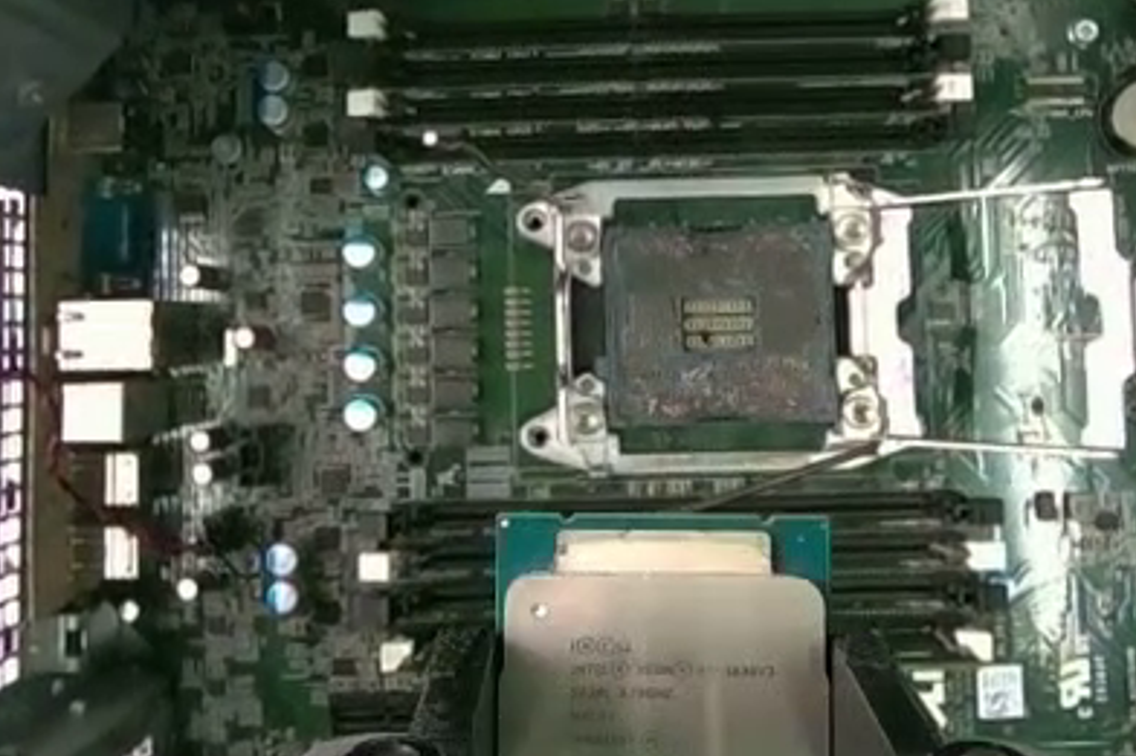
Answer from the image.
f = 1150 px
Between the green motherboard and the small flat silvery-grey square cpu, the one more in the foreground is the small flat silvery-grey square cpu.
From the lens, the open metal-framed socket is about 29.7 cm away.
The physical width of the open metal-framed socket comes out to 8.6 cm.
